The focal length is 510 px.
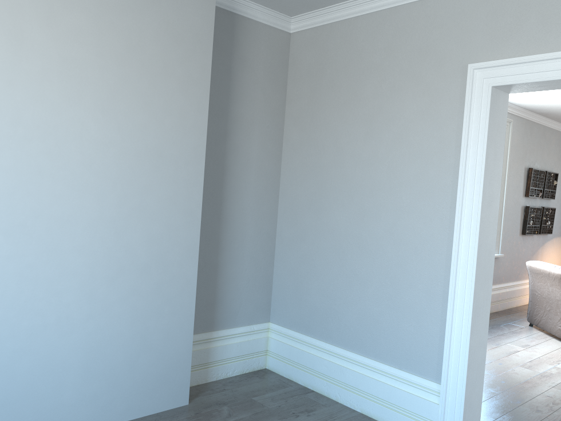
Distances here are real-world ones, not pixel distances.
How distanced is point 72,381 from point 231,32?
2473 mm

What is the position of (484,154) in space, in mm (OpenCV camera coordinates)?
(1123, -310, 2809)

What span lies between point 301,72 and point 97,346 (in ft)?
7.92

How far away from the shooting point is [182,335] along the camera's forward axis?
3193mm

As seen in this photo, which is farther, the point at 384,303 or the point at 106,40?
the point at 384,303

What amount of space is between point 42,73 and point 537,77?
251cm

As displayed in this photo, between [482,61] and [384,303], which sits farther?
[384,303]

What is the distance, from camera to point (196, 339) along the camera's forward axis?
3.58 metres

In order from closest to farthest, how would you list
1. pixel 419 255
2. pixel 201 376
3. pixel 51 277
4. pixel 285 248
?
pixel 51 277
pixel 419 255
pixel 201 376
pixel 285 248

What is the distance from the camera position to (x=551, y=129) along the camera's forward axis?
305 inches

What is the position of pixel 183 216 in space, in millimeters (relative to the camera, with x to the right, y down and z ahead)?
(-599, 35, 3129)

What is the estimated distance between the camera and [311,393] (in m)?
3.60

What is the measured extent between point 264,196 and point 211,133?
0.68 meters

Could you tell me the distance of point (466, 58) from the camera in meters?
2.91

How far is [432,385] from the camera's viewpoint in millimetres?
3004

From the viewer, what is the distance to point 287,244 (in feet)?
13.0

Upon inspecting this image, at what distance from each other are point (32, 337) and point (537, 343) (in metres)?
4.93

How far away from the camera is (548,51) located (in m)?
2.59

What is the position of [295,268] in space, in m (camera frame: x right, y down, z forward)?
(0.12, 0.44, 3.88)

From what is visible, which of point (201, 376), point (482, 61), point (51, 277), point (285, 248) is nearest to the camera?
point (51, 277)

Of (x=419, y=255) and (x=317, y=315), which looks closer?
(x=419, y=255)

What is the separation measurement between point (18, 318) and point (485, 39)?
9.47 feet

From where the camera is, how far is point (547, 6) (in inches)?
102
